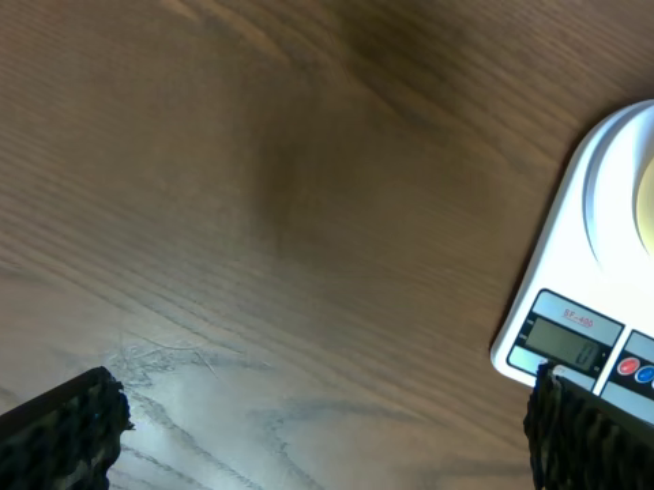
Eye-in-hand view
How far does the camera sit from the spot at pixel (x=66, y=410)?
Approximately 8.0 centimetres.

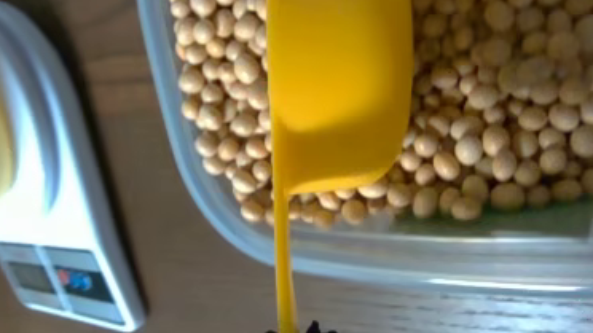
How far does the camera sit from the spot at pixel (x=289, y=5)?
Approximately 10.4 centimetres.

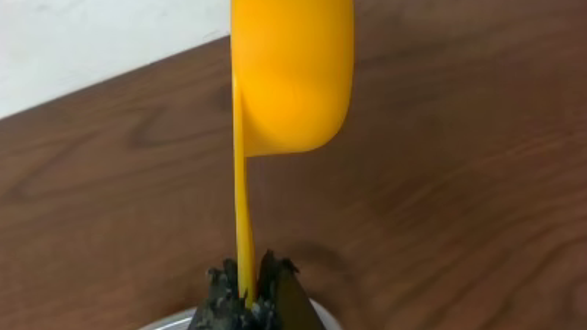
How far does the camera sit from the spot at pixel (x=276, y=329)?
Approximately 7.0 centimetres.

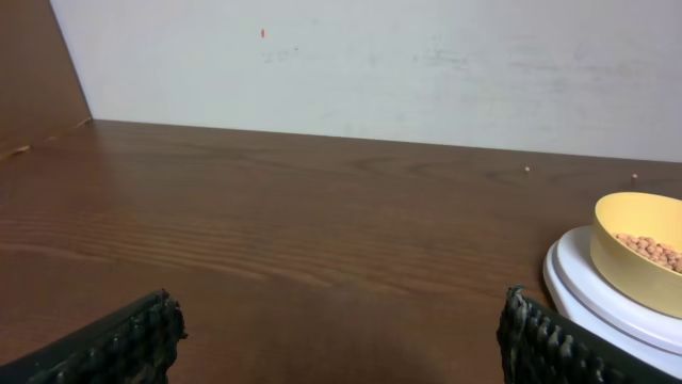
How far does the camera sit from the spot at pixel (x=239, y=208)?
Approximately 41.9 centimetres.

